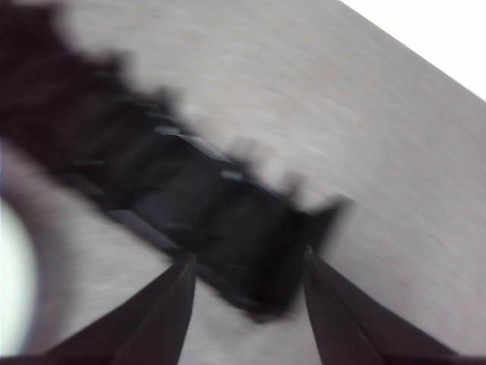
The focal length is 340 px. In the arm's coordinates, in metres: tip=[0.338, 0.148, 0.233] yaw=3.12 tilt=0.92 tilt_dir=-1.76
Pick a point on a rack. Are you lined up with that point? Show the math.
Rack: at (190, 198)
Going straight down, the gripper lands at: (194, 333)
Gap right in the image: about -0.017 m
Gap up in the image: about 0.119 m
Image right, in the arm's axes = (cos(yaw), sin(yaw)) = (cos(3.12), sin(3.12)) = (-1.000, 0.022)
Image up, in the arm's axes = (-sin(yaw), cos(yaw)) = (-0.022, -1.000)
Move = gap right * image right + gap up * image up = -0.017 * (-1.000, 0.022) + 0.119 * (-0.022, -1.000) = (0.014, -0.119) m
Goal = tip + move = (0.338, 0.148) + (0.014, -0.119) = (0.352, 0.029) m
Distance to move = sqrt(0.014^2 + (-0.119)^2) = 0.120 m
Lined up (within 0.02 m)? 0.120 >= 0.02, so no
